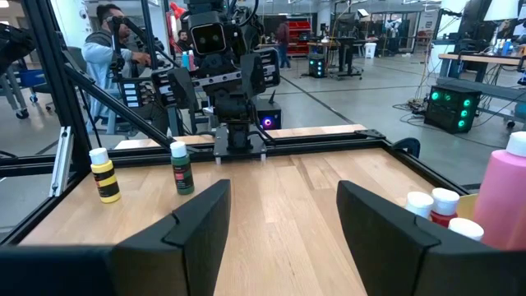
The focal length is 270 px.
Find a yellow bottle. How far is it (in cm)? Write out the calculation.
Position in the image: (103, 169)
Endpoints: (97, 148), (111, 201)
Apparent size = √((111 - 97)² + (201 - 148)²) = 55 px
Actual size ≈ 10.2 cm
Depth = focal length · actual size / apparent size = 270 · 10.2 / 55 = 50.1 cm
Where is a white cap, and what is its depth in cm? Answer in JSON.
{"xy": [463, 225], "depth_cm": 25.8}
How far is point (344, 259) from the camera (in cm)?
35.4
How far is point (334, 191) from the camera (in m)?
0.504
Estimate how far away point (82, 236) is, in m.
0.411
